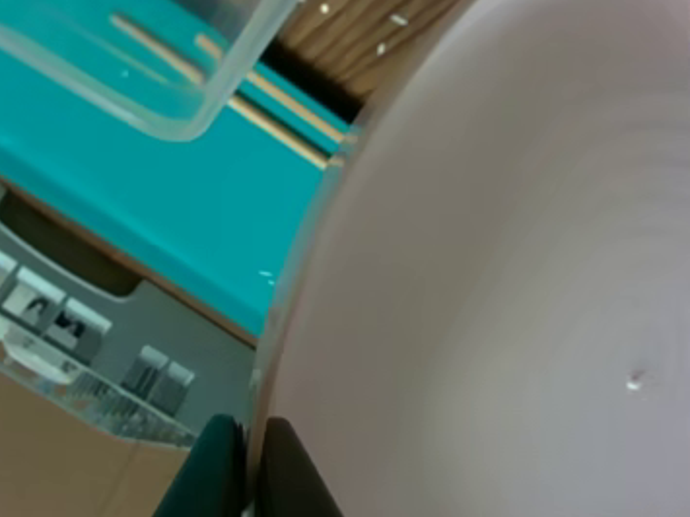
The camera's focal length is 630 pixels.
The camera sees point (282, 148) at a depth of 33.3 cm.
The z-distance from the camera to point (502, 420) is 13.4 cm.
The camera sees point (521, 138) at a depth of 12.1 cm.
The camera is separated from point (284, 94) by 28.8 cm.
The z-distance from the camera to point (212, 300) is 54.2 cm.
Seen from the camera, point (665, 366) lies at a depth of 15.3 cm.
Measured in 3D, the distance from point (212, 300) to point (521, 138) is 44.9 cm.
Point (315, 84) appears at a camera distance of 28.6 cm.
